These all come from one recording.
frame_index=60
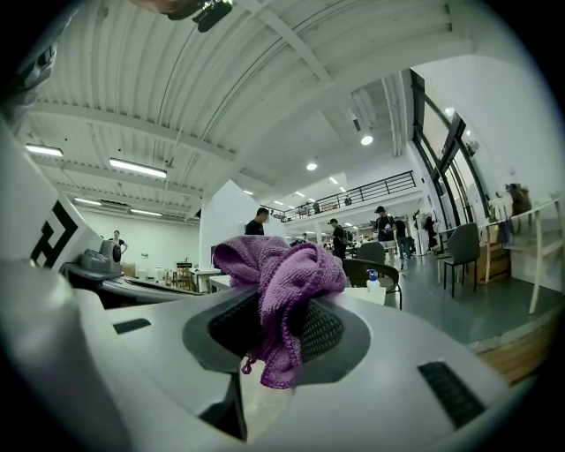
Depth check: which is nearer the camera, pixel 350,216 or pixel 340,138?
Pixel 340,138.
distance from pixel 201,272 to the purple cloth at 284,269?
2.73 m.
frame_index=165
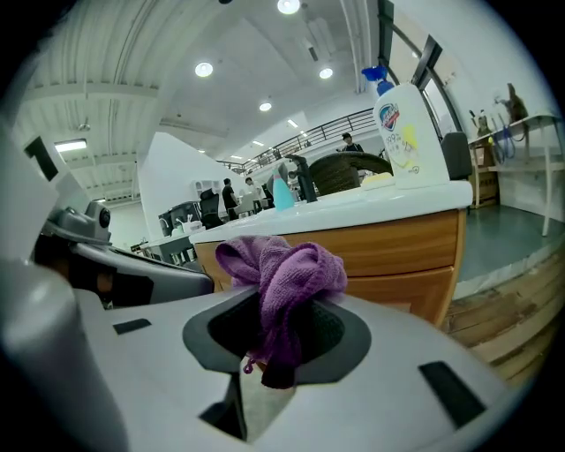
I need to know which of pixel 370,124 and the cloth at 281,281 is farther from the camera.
Pixel 370,124.
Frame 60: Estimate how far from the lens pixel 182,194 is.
3.15 m.
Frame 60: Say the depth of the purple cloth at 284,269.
0.08 m.
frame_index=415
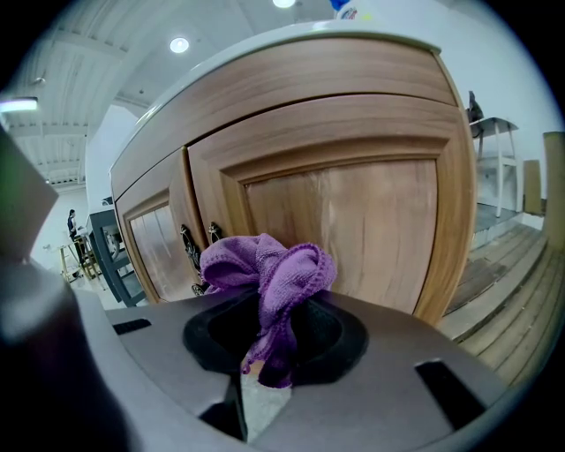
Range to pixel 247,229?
0.12 m.
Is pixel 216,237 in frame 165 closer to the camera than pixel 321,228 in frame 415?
No.
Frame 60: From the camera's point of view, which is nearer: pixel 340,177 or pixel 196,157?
Pixel 196,157.
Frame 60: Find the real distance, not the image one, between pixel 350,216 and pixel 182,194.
6.57 m.
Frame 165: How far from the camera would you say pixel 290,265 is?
0.09 m.
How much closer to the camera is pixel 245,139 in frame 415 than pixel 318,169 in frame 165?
0.60 m.
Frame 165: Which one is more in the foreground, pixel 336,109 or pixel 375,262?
Pixel 375,262.
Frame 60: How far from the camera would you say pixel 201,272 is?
2.20 m.
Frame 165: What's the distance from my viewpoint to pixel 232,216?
2.04 m.
